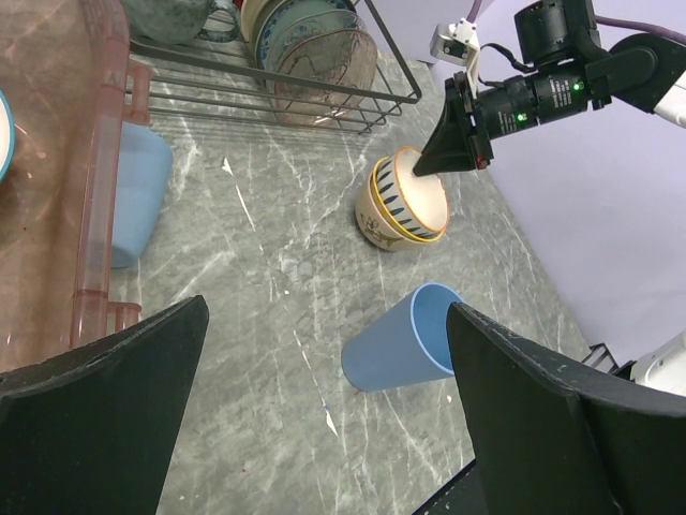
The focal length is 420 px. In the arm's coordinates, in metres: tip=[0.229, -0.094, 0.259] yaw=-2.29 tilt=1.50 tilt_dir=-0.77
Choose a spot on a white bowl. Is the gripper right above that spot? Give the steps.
White bowl: at (415, 201)
Where the gripper would land: (158, 433)
Offset right in the picture ≈ 0.203 m
Offset up in the picture ≈ 0.269 m
Picture right, in the arm's axes = (cos(yaw), sin(yaw)) = (cos(-2.29), sin(-2.29)) = (-0.659, -0.752)
Picture up, in the arm's axes = (-sin(yaw), cos(yaw)) = (0.752, -0.659)
Move = offset right × picture right + offset up × picture up = 0.203 × (-0.659, -0.752) + 0.269 × (0.752, -0.659) = (0.069, -0.330) m
New position = tip + move = (0.229, -0.094) + (0.069, -0.330) = (0.298, -0.424) m
Length of the move = √(0.069² + (-0.330)²) = 0.337 m
Lined up (within 0.02 m)? 0.337 ≥ 0.02, so no
